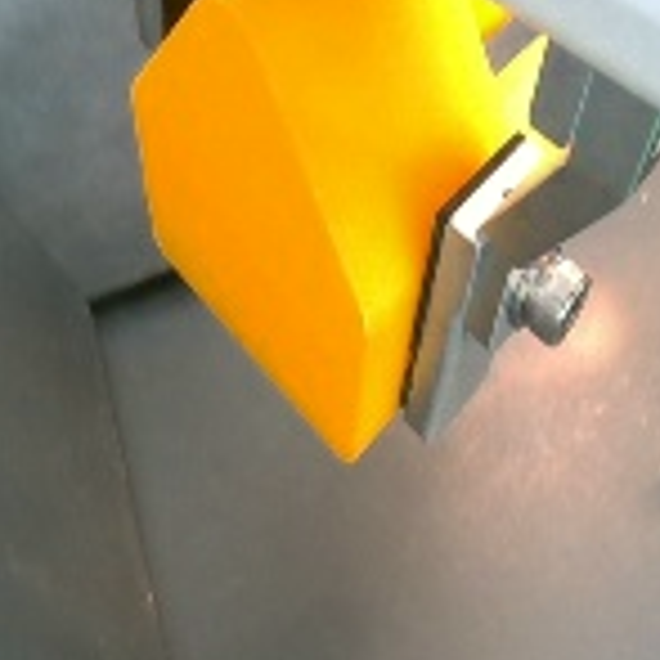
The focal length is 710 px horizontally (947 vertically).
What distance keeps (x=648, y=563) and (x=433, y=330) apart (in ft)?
0.515

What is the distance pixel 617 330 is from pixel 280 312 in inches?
7.77

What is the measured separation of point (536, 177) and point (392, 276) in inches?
0.97

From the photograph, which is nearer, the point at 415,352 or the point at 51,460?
the point at 415,352

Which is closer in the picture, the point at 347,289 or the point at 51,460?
the point at 347,289

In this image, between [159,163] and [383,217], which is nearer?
[383,217]

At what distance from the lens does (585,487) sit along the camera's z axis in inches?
9.96

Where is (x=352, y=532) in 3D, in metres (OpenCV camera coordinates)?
(0.007, 0.053, 0.241)

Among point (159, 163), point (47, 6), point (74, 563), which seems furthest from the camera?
point (47, 6)

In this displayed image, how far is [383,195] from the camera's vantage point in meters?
0.120

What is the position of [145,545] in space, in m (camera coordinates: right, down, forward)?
(-0.064, 0.056, 0.237)

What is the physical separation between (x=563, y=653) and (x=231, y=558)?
109 mm

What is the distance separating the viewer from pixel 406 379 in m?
0.138

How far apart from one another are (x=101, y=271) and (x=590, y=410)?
7.66 inches

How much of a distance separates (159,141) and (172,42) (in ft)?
0.067

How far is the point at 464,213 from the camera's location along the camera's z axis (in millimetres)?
113

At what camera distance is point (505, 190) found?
0.377ft

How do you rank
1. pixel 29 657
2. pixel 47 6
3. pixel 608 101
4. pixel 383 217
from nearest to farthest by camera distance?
pixel 608 101 → pixel 383 217 → pixel 29 657 → pixel 47 6

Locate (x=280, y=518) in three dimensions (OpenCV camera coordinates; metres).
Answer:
(-0.017, 0.050, 0.243)

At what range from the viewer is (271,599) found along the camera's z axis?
0.748ft

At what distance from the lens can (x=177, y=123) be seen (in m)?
0.135

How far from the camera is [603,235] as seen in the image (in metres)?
0.316

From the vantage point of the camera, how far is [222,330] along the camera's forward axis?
0.934ft
